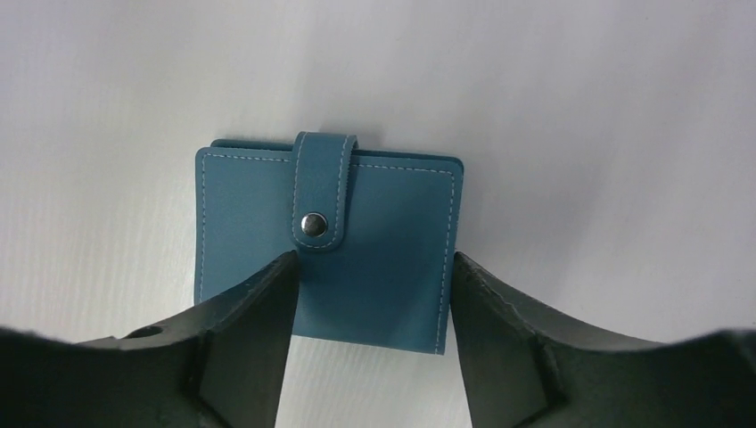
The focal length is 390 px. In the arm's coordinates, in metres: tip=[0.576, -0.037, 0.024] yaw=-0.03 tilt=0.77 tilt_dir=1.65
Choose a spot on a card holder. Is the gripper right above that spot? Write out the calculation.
Card holder: pixel (325, 235)
Spot straight below the gripper: (372, 258)
Gap right in the image: about -0.015 m
Gap up in the image: about 0.011 m
Image right, in the arm's axes = (cos(yaw), sin(yaw)) = (cos(-0.03), sin(-0.03)) = (1.000, -0.030)
Image up, in the arm's axes = (-sin(yaw), cos(yaw)) = (0.030, 1.000)
Move = gap right * image right + gap up * image up = -0.015 * (1.000, -0.030) + 0.011 * (0.030, 1.000) = (-0.015, 0.011) m
Goal = tip + move = (0.576, -0.037) + (-0.015, 0.011) = (0.561, -0.026) m
Length of the move = sqrt((-0.015)^2 + 0.011^2) = 0.019 m
Lined up (within 0.02 m)? 0.019 < 0.02, so yes
